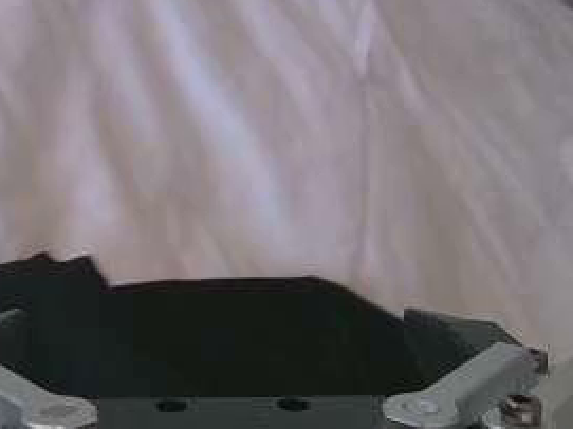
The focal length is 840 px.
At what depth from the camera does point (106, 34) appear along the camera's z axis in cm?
45.0

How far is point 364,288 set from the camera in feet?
1.547

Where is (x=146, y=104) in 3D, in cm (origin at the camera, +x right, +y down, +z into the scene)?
(-7.5, -5.9, 44.1)

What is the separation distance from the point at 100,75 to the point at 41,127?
6.9cm

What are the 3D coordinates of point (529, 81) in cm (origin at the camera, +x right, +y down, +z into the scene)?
(27.6, -15.5, 99.2)

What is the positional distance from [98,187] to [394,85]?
14.47 inches

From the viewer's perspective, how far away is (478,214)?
659mm

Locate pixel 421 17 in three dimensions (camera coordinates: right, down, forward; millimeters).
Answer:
(133, -196, 839)

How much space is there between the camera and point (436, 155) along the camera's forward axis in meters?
0.672

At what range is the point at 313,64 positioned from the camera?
0.594 metres

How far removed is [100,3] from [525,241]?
404 mm

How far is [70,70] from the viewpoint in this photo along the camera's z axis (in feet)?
1.341

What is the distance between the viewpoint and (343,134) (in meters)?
0.550

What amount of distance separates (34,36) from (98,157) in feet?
0.235

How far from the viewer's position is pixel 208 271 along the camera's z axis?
0.397 meters

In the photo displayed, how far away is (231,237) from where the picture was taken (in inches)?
16.88

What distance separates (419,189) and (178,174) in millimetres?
219
